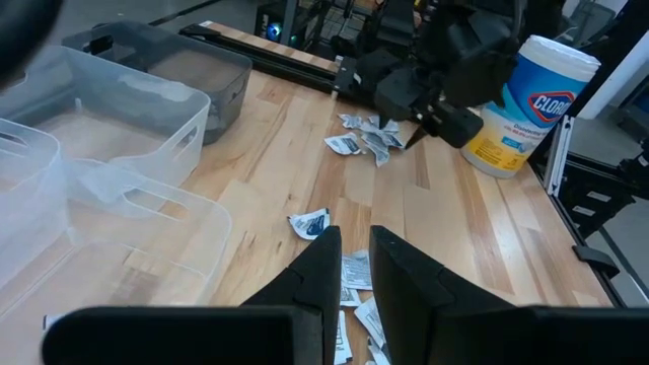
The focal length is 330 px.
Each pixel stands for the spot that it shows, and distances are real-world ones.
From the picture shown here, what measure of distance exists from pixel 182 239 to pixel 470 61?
315 millimetres

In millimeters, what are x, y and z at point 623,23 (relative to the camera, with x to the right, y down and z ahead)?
(450, -246, 495)

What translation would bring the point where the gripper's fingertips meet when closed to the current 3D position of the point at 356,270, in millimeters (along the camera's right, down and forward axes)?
(20, 67, 225)

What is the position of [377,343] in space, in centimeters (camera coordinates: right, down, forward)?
(4.3, 13.3, 27.5)

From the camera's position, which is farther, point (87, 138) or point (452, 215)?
point (452, 215)

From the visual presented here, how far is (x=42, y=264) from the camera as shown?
0.26 m

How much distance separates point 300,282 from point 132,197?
30.3 centimetres

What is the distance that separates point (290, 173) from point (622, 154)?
395.9cm

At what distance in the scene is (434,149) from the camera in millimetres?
590

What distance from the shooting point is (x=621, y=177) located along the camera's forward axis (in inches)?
26.35

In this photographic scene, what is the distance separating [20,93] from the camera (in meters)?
0.34

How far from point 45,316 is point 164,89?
255 millimetres

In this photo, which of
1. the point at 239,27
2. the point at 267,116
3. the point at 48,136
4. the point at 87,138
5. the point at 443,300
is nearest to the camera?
the point at 443,300

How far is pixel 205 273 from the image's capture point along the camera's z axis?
292 mm

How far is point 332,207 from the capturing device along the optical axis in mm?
402

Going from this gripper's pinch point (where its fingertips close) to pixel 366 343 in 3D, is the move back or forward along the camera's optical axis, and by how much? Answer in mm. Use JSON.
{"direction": "forward", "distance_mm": 170}

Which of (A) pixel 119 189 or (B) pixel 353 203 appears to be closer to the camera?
(A) pixel 119 189

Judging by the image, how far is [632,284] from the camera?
186.9cm

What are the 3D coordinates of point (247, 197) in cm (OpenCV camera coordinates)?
(-9.1, 1.3, 37.8)

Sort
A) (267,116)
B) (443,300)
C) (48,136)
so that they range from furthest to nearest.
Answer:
(267,116), (48,136), (443,300)

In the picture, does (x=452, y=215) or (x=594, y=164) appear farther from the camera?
(x=594, y=164)

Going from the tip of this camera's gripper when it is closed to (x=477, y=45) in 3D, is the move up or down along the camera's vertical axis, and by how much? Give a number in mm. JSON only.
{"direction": "up", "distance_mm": 147}

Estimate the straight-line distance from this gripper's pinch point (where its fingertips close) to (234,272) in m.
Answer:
0.22

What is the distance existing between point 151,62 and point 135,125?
0.575 feet

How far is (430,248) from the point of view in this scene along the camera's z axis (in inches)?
15.50

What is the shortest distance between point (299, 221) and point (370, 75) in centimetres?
23.3

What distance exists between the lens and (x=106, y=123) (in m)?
0.40
